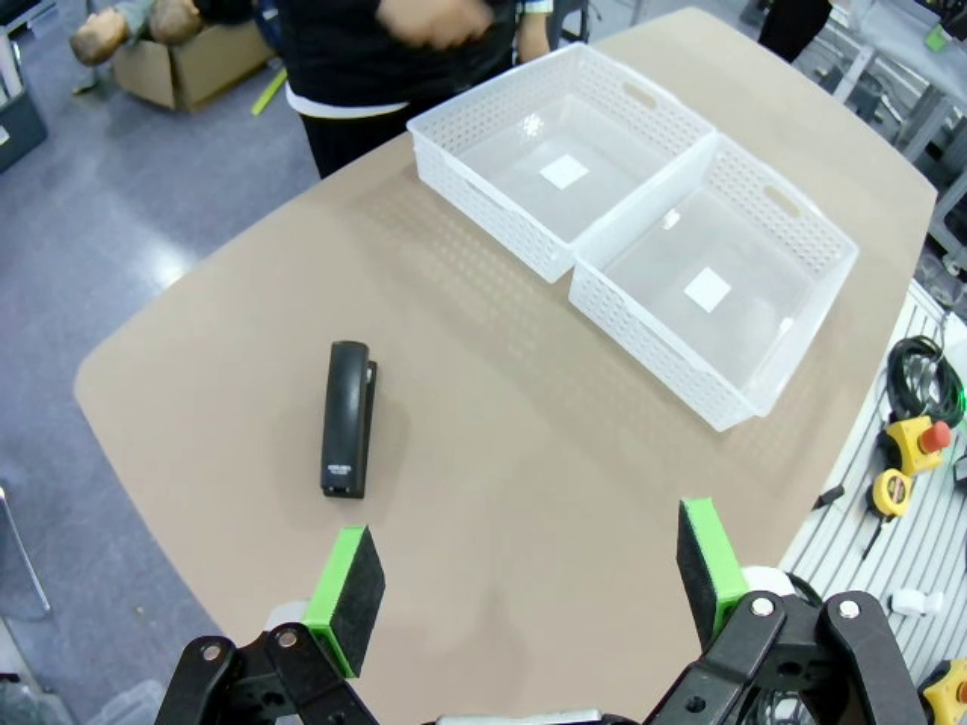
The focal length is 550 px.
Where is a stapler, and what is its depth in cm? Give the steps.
Location: (348, 419)
Endpoints: (339, 497), (355, 341)
Apparent span = sqrt((355 - 339)**2 + (497 - 341)**2) = 157 px
Actual span ~ 11.9 cm
Distance = focal length * actual span / apparent span = 550 * 11.9 / 157 = 41.7 cm
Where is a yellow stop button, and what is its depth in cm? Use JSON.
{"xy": [914, 446], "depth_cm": 58.2}
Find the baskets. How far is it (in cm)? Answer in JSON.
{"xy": [567, 153], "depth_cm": 61.1}
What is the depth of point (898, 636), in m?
0.517
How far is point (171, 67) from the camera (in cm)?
162.2
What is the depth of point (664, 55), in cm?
75.4
